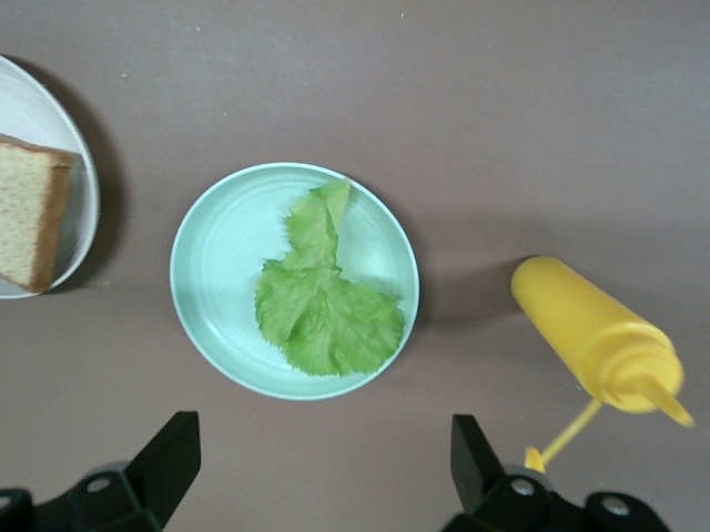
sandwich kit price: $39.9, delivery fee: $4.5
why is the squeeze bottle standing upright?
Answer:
it isn't, it's tipped over on its side
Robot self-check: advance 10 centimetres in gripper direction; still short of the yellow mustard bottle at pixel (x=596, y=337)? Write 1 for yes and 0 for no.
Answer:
0
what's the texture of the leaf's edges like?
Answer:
ruffled and crinkly
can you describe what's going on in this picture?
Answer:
a leaf of lettuce sits on a pale turquoise plate on a plain greyish-brown surface, with a yellow squeeze bottle to the right. at the left edge there's a slice of bread on a white plate, partly out of view. the black gripper fingers poke in at the bottom.
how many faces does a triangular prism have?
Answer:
five faces
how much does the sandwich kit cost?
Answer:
the sandwich kit costs $39.9.
